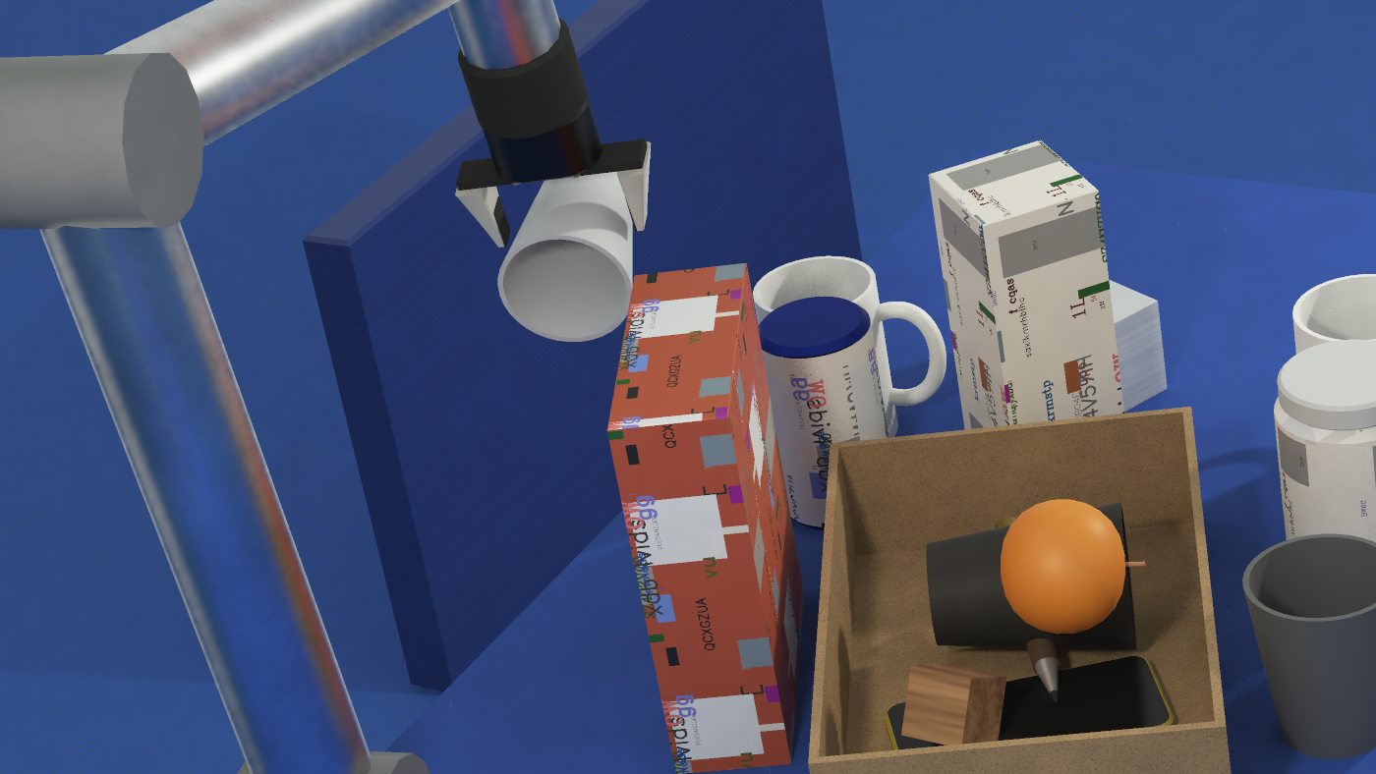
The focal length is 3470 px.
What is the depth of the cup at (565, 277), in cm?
193.7
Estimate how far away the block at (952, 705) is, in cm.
179.0
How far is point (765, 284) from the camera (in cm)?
205.5
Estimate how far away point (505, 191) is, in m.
3.308
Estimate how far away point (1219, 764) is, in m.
1.652
